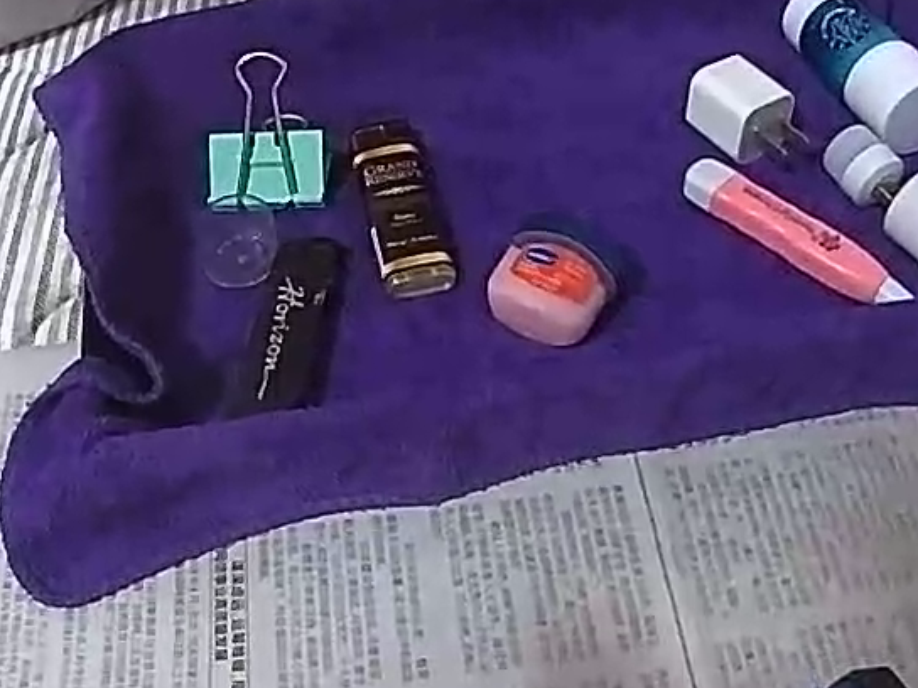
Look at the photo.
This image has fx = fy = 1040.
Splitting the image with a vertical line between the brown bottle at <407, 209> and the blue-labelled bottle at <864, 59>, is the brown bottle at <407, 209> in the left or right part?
Left

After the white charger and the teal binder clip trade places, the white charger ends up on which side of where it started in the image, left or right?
Left

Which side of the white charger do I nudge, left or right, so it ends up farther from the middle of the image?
Left

